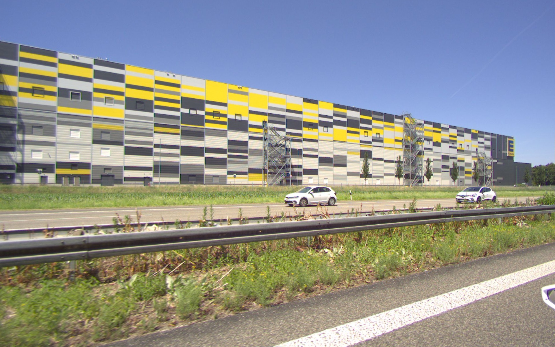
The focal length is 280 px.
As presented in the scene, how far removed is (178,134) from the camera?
74026mm

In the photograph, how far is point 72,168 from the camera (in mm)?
62689

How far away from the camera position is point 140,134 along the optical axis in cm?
6954

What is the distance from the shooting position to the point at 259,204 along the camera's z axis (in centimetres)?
2031

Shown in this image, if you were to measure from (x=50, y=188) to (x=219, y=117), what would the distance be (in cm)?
4358

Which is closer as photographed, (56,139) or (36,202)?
(36,202)

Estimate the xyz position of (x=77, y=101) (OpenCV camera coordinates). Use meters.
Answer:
(-45.09, -15.75, 63.38)

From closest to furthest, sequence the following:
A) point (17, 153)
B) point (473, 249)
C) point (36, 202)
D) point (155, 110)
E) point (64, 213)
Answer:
1. point (473, 249)
2. point (64, 213)
3. point (36, 202)
4. point (17, 153)
5. point (155, 110)

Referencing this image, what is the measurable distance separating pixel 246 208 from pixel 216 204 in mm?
4194

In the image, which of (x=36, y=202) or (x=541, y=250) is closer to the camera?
(x=541, y=250)

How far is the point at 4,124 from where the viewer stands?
188ft

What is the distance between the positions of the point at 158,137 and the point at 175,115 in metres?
7.14

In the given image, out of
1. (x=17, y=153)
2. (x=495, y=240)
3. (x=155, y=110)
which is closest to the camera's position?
(x=495, y=240)

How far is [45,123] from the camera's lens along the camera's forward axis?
6059 centimetres

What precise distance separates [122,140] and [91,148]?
6.60m

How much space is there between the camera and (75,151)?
6308 centimetres

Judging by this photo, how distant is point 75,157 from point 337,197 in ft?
213

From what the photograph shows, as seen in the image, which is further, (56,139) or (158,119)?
(158,119)

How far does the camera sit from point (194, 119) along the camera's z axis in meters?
76.2

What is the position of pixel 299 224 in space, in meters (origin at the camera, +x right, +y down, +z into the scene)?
(0.38, 0.88, 5.36)

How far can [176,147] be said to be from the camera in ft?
242

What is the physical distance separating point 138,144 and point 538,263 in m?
75.5

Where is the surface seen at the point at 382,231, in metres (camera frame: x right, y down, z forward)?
(2.83, 1.48, 7.85)
